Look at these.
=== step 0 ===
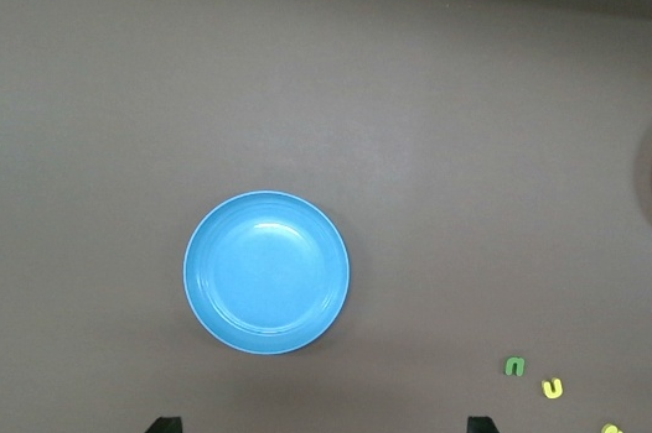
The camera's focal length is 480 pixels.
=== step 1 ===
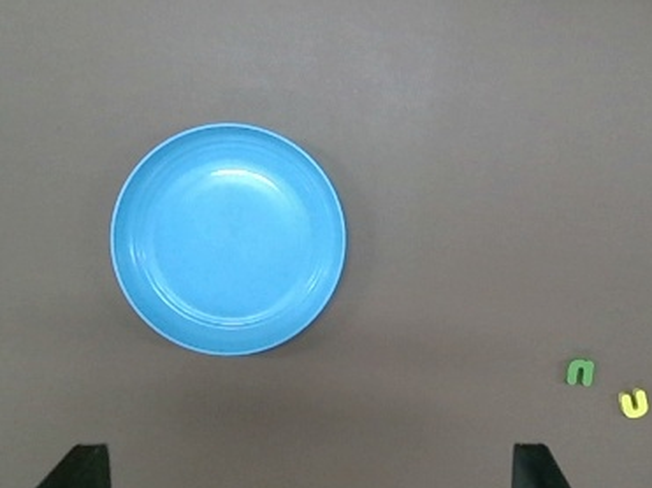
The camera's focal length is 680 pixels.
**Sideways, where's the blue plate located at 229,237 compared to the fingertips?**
Left 0.102 metres.

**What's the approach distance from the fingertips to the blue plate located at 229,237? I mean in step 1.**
Around 0.433 metres.

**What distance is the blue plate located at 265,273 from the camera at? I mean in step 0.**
Around 0.596 metres.

